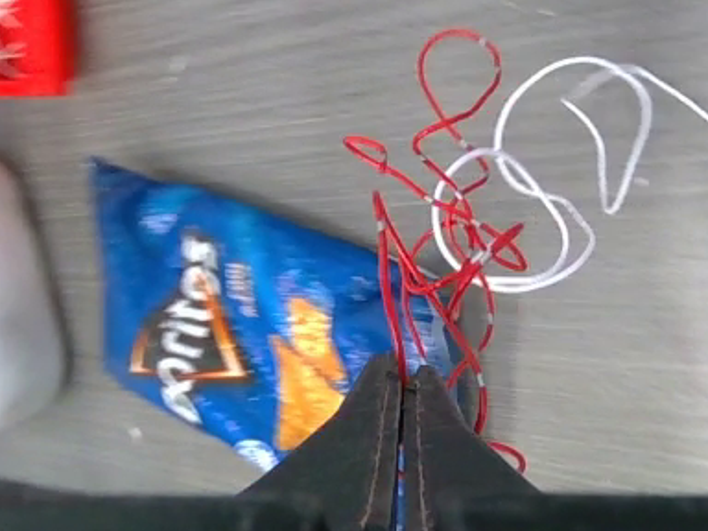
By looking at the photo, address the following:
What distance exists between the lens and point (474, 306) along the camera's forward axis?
0.392m

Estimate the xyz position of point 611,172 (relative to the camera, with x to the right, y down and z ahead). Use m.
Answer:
(0.122, -0.044, 0.334)

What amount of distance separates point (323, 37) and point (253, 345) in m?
0.193

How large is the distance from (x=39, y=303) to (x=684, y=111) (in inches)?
19.78

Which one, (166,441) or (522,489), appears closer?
(522,489)

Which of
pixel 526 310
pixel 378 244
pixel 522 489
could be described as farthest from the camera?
pixel 378 244

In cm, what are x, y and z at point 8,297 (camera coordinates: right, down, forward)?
(-26.4, 2.5, 57.5)

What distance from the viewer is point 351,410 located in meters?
0.111

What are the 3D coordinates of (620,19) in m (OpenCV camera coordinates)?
(0.120, -0.111, 0.318)

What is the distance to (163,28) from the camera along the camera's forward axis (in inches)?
19.05

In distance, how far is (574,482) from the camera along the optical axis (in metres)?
0.377

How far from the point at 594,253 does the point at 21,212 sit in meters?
0.464

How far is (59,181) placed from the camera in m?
0.583

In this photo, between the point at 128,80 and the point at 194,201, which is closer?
the point at 194,201

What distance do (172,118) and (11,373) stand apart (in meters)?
0.240

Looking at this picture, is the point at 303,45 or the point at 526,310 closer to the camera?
the point at 526,310

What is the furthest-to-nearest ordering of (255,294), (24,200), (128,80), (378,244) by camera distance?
(24,200) → (128,80) → (255,294) → (378,244)

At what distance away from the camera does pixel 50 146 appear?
0.579 meters

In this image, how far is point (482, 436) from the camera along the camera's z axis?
0.405m

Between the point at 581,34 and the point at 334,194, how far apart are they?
0.550 feet

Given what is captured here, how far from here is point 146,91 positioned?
506mm

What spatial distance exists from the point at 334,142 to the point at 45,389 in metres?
0.350

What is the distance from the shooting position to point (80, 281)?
1.952ft
